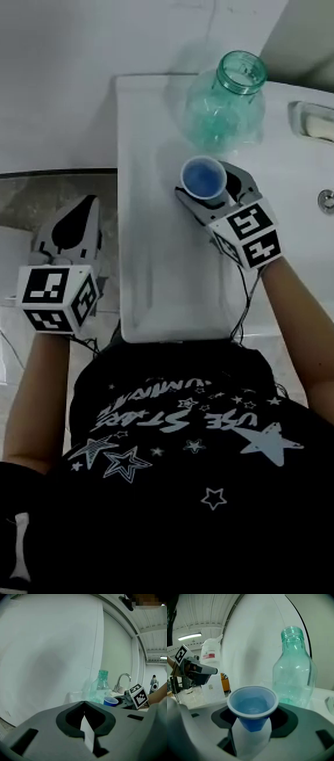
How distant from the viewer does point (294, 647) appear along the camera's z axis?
79 millimetres

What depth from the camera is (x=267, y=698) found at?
85 millimetres

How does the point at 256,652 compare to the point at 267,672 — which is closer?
the point at 267,672

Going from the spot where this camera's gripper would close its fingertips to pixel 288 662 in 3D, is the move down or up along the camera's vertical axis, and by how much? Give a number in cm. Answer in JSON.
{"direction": "up", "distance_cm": 8.9}

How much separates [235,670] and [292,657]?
2.729 feet

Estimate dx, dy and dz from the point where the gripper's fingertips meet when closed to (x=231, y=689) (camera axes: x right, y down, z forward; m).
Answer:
(-0.592, 0.309, 1.353)

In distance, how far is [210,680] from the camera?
53.3 cm

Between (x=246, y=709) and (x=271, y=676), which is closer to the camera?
(x=246, y=709)

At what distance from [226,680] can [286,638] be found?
1.796 m

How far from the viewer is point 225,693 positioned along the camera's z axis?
66.77 inches

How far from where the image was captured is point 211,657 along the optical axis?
1.711ft

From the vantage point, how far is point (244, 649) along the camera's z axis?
0.492m

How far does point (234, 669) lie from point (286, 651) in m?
0.887

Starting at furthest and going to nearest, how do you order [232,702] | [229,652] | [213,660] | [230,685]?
1. [230,685]
2. [229,652]
3. [213,660]
4. [232,702]

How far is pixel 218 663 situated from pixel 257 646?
1.916 feet

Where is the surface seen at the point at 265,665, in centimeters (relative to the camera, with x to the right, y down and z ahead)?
(10.0, -8.1, 31.9)

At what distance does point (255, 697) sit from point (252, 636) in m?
0.485

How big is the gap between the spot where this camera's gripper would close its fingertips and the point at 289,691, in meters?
0.181

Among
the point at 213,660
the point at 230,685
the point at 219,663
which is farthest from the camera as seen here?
the point at 230,685

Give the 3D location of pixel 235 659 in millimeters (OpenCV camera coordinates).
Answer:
(-254, -301, 774)

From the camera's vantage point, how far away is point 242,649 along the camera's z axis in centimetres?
54.0

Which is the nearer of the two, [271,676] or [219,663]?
[271,676]

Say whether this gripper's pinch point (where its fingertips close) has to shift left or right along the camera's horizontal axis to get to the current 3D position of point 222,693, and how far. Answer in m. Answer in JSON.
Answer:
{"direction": "left", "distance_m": 0.399}

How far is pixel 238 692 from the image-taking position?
8.9 cm

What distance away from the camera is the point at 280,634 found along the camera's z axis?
0.616ft

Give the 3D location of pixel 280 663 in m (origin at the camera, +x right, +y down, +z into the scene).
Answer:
(0.092, -0.042, 0.135)

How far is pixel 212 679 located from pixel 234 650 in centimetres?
56.2
